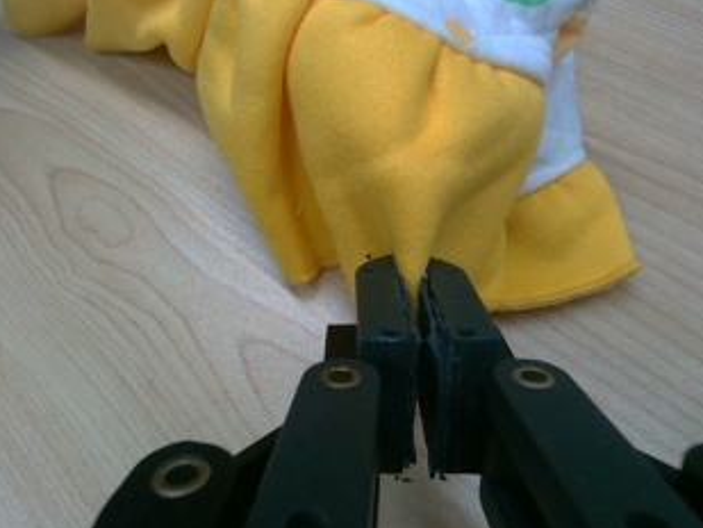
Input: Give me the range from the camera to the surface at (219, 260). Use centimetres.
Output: 14.8 cm
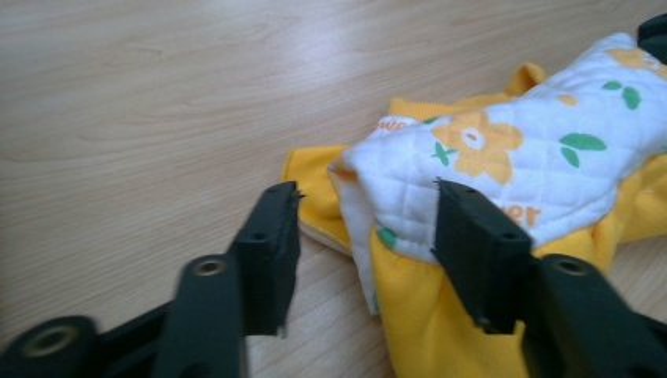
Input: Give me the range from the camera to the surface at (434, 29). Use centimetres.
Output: 26.2 cm
